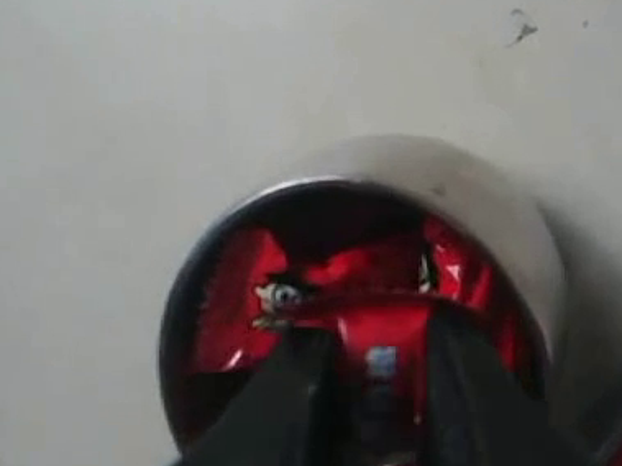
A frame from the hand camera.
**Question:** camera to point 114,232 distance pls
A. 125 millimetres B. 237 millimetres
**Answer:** B

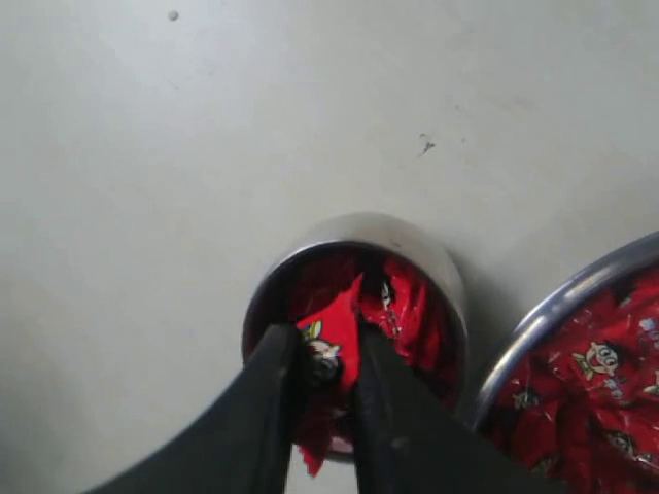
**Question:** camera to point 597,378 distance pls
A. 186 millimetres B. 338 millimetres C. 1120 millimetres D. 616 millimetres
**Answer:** A

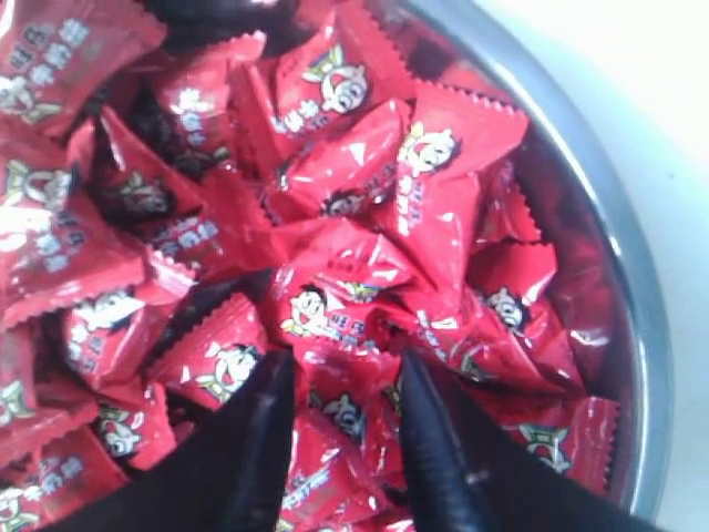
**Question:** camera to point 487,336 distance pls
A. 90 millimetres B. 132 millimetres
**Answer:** B

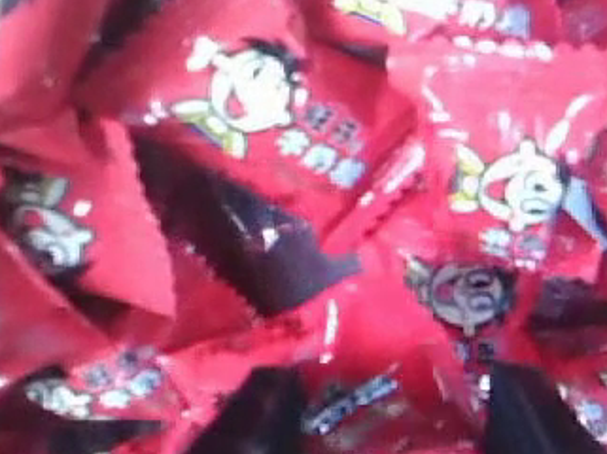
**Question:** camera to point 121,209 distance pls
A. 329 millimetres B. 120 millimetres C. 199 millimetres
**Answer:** B

